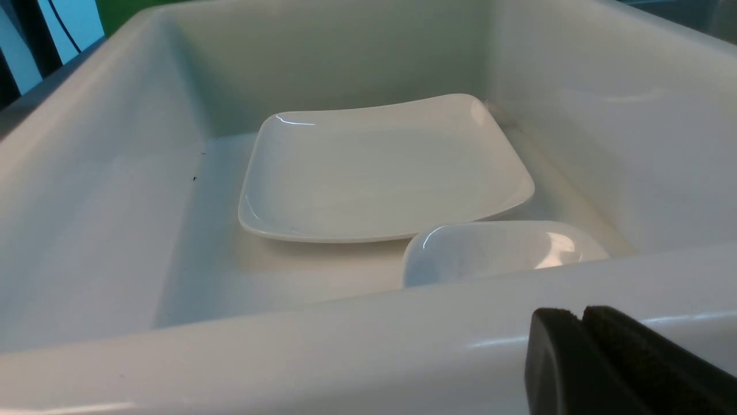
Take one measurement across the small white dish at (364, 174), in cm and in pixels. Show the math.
True span ≈ 26.1 cm
Edges: (243, 186), (517, 156)
Span in pixels = √((517 - 243)² + (186 - 156)²) = 276 px
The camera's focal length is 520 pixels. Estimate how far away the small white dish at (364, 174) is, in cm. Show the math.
Distance = focal length · true span / span in pixels = 520 · 26.1 / 276 = 49.2 cm
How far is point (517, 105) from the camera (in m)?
0.542
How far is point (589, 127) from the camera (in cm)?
41.9
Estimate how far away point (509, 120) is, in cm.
56.4
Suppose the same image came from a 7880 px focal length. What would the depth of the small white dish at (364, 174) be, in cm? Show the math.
Distance = focal length · true span / span in pixels = 7880 · 26.1 / 276 = 745.2 cm
